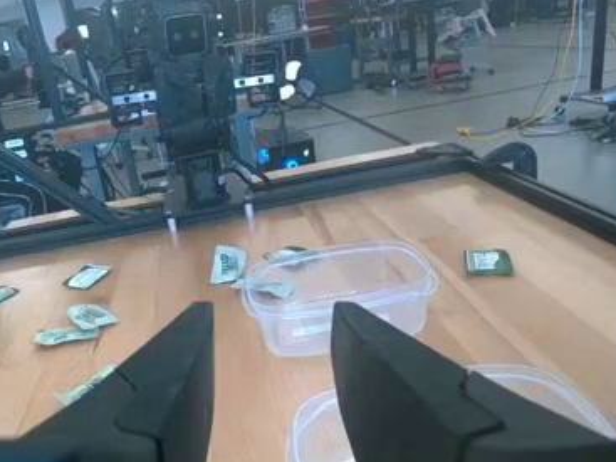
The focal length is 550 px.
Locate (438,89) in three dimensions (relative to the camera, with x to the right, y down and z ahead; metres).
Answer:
(1.033, -1.136, 4.630)

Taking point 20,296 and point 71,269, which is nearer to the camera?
point 20,296

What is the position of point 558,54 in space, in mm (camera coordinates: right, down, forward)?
(1881, -1342, 4494)

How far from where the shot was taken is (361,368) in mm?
95

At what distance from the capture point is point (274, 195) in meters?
0.76

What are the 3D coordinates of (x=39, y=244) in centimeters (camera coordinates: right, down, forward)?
(-37.4, 1.8, 71.9)

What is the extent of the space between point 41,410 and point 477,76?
185.58 inches

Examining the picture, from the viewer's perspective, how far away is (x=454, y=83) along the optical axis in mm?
4671

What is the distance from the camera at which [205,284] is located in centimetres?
56.0

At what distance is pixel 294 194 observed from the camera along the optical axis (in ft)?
2.53

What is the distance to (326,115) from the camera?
4.37 m

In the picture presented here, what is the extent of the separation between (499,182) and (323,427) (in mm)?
511

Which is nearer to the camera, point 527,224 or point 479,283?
point 479,283

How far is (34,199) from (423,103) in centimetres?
384.0

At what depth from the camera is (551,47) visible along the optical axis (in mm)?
4629

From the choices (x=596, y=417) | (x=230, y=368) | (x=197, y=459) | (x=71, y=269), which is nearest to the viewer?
(x=197, y=459)

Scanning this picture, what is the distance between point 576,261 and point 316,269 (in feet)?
0.76

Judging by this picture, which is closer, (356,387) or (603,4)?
(356,387)

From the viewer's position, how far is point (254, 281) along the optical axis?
45.7 centimetres

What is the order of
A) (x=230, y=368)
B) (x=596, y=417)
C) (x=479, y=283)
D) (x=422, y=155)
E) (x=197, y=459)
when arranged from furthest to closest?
(x=422, y=155) → (x=479, y=283) → (x=230, y=368) → (x=596, y=417) → (x=197, y=459)

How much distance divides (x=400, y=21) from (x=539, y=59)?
110.1cm

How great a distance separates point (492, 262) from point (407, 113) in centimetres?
371.7

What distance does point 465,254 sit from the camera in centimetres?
55.7
